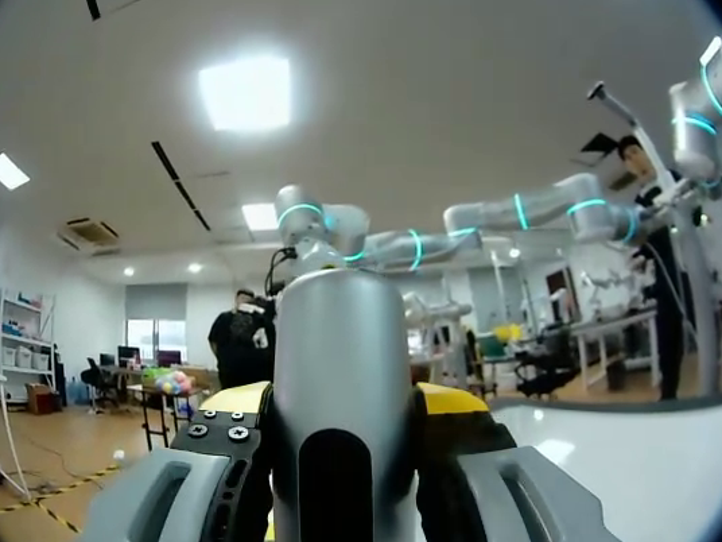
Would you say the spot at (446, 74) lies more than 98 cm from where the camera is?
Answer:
yes
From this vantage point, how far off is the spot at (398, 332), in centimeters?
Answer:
9.6 cm
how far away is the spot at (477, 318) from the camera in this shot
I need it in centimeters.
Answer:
534.7 cm
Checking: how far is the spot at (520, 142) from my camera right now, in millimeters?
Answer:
2354 mm
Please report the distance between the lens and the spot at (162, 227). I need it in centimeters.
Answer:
297.7 cm
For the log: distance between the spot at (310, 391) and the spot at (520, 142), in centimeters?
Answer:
310.4 cm
